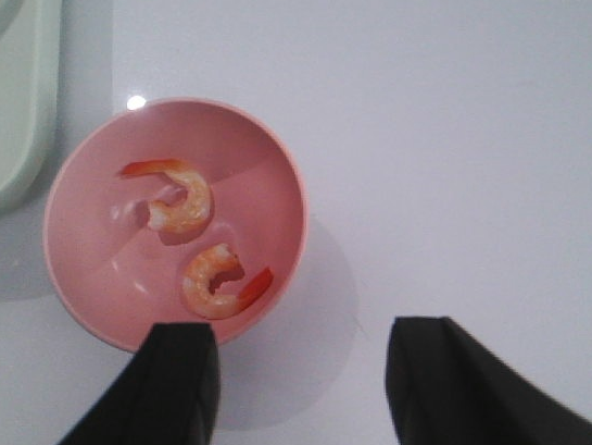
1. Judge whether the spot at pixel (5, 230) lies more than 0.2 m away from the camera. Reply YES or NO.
YES
